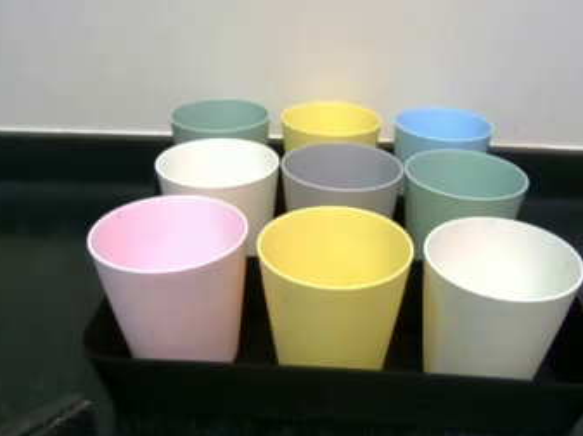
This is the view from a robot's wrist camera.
### A cursor meant for the yellow cup located at (334, 250) was placed on the pink cup located at (165, 243) by mistake. Which direction, as seen in this photo, corrects it: right or left?
right

### Reading the image from its right edge, does the yellow cup located at (334, 250) come later than the white cup located at (504, 267)?
yes

### A lid slides in horizontally and hides the white cup located at (504, 267) only after hiding the pink cup located at (165, 243). From which side of the image does it enter: left or right?
left

